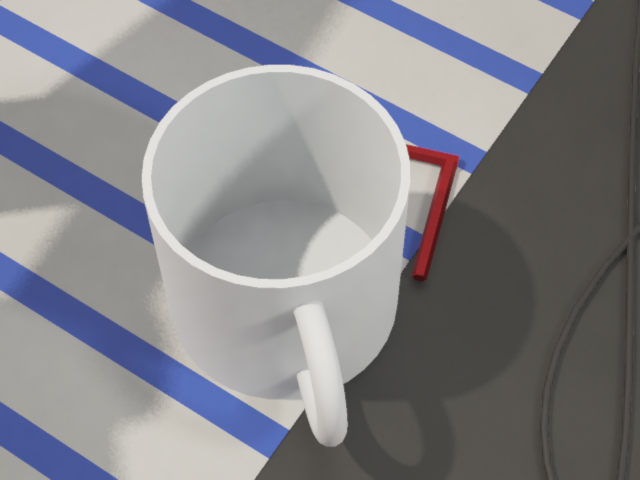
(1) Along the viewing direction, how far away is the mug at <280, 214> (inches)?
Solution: 19.7 inches
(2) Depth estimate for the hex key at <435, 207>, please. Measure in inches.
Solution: 19.7 inches
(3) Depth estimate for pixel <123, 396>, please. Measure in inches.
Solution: 18.3 inches
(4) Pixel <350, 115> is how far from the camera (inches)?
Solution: 17.3 inches
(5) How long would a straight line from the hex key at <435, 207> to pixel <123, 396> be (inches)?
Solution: 5.7 inches
